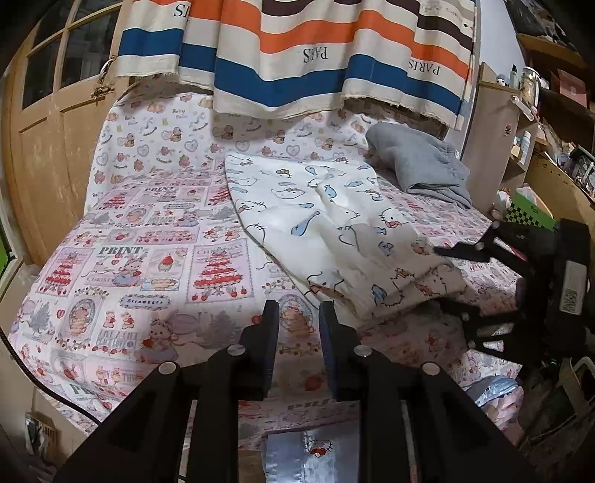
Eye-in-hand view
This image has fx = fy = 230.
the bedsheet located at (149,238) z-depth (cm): 21
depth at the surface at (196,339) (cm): 13
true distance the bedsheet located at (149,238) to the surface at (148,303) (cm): 9
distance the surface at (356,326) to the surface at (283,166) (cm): 32
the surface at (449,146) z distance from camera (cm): 51
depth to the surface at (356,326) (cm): 16
